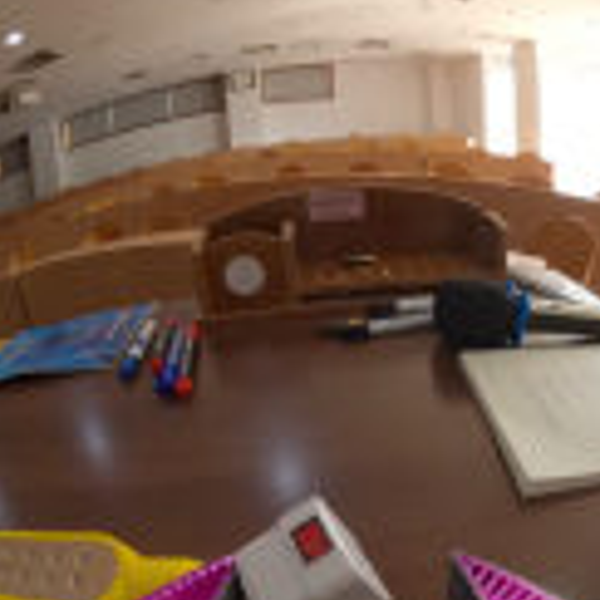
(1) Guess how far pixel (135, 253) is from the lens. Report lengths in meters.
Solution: Around 2.097 m.
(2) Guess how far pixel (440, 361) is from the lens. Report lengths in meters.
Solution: Around 0.401 m.
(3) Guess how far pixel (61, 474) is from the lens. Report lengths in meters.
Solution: Around 0.303 m.
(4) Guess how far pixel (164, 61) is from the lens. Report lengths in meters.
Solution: Around 4.632 m.
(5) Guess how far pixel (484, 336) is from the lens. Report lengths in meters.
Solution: Around 0.407 m.
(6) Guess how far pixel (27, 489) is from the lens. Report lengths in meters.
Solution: Around 0.287 m.
